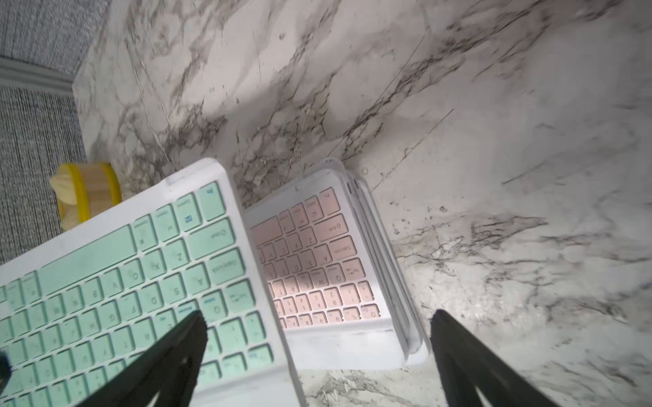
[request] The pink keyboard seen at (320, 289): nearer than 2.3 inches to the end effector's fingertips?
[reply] No.
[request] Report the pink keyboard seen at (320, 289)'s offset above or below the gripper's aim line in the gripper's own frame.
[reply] 2.7 inches down.
